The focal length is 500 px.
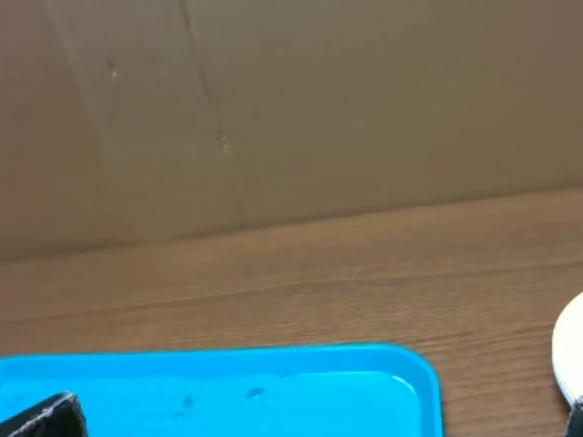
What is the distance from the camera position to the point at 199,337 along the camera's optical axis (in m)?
0.462

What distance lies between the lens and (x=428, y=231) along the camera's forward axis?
0.555 m

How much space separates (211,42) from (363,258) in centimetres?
29.1

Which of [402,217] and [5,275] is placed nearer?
[402,217]

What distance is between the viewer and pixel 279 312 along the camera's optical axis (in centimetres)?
46.8

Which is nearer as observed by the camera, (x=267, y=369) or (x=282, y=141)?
(x=267, y=369)

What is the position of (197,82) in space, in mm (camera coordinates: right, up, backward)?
(-107, 156, -593)

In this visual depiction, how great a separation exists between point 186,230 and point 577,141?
1.629ft

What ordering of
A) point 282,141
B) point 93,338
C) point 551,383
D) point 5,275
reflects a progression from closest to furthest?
point 551,383, point 93,338, point 282,141, point 5,275

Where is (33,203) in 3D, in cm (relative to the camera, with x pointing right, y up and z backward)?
(-34.5, 1.9, -69.7)

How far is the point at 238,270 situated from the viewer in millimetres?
568

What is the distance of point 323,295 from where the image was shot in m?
0.481

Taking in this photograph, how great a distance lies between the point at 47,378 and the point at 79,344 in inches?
2.15

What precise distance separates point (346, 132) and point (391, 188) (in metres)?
0.090

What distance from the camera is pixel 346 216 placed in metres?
0.643

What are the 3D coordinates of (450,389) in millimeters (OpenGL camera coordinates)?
(109, -117, -333)

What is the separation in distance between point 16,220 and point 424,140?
1.831 ft

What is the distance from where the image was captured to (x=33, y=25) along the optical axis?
1.922 feet

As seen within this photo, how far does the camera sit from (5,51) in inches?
23.81

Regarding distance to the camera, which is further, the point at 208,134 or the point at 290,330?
the point at 208,134

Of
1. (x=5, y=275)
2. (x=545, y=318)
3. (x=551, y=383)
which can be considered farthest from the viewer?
(x=5, y=275)

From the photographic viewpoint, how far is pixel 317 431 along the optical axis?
1.065 ft

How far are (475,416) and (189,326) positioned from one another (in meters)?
0.276
